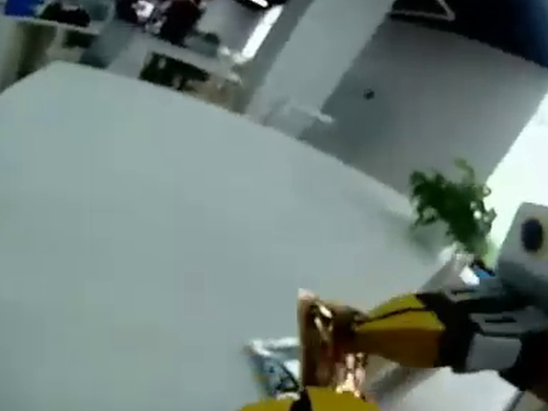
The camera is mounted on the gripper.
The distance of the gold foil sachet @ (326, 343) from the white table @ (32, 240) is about 11.5 inches.
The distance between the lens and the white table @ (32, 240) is 9.3 inches.
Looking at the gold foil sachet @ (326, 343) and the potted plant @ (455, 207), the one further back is the potted plant.
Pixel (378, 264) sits 24.3 inches from the camera.
